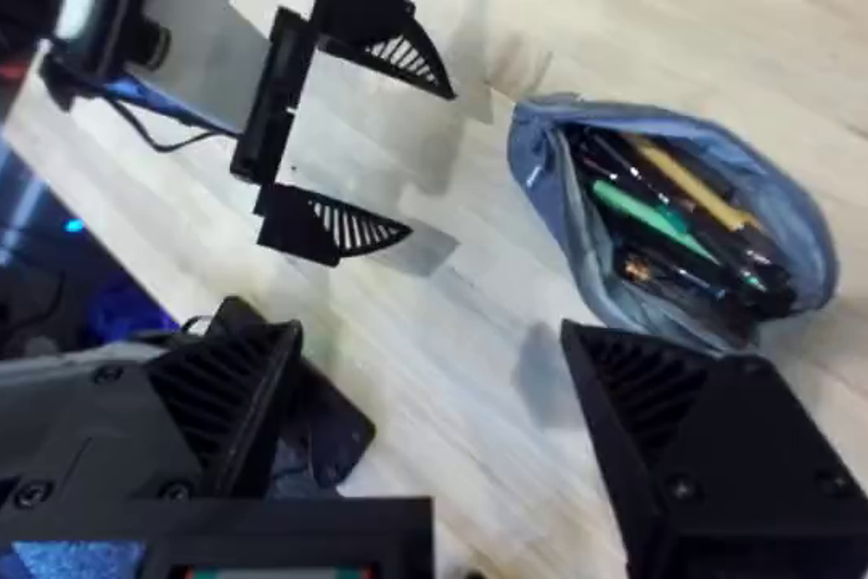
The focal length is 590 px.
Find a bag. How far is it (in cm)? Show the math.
Position in the image: (674, 242)
Edges: (523, 188), (838, 267)
Span in the image = √((838 - 523)² + (267 - 188)²) = 325 px
Actual span ≈ 19.6 cm
Depth = focal length · actual span / span in the image = 590 · 19.6 / 325 = 35.6 cm
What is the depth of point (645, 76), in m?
0.425
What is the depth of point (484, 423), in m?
0.467
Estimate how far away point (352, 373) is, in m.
0.521
